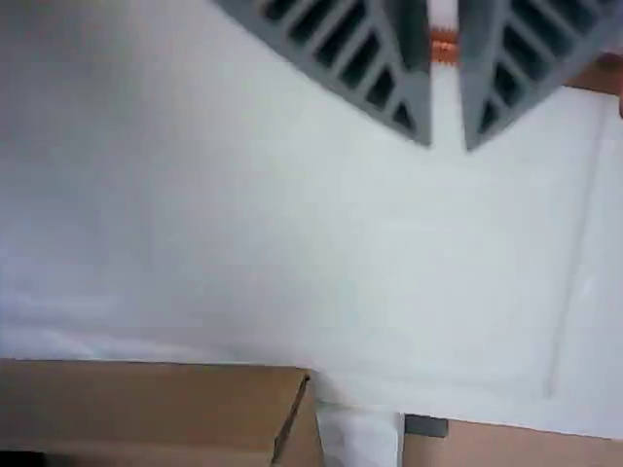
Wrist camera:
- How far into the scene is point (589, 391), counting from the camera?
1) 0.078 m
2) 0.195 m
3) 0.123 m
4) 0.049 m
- 2) 0.195 m
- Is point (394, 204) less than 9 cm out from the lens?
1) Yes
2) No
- 2) No
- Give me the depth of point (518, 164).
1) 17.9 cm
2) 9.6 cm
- 1) 17.9 cm
